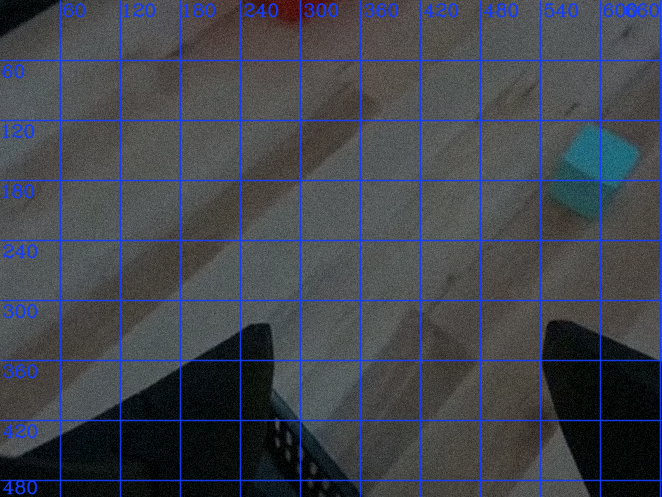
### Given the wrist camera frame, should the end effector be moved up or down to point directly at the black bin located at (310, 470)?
down

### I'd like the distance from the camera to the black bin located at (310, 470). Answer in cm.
about 20.2 cm

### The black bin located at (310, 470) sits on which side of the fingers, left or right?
left

